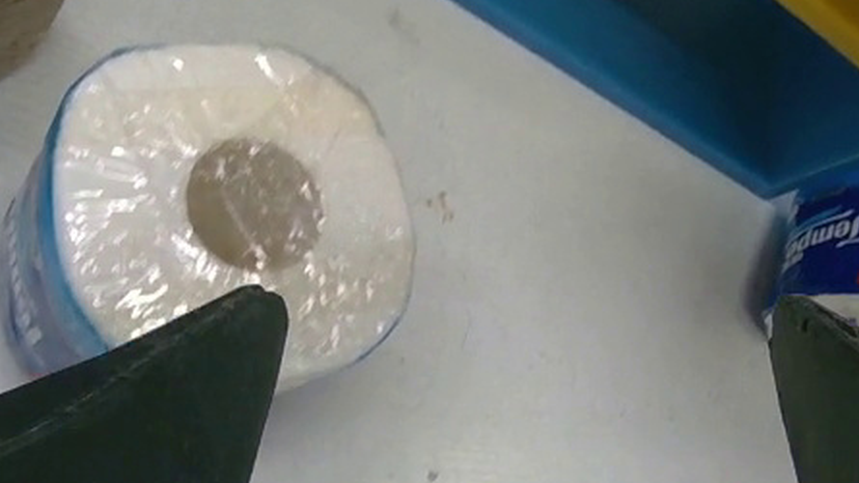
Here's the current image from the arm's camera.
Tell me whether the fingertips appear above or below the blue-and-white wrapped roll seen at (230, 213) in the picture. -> In the picture, the fingertips are below the blue-and-white wrapped roll seen at (230, 213).
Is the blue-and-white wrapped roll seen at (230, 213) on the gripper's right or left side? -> Confirmed: left.
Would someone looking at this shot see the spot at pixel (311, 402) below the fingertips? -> Yes.
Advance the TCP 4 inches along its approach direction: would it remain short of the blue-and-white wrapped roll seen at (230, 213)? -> no
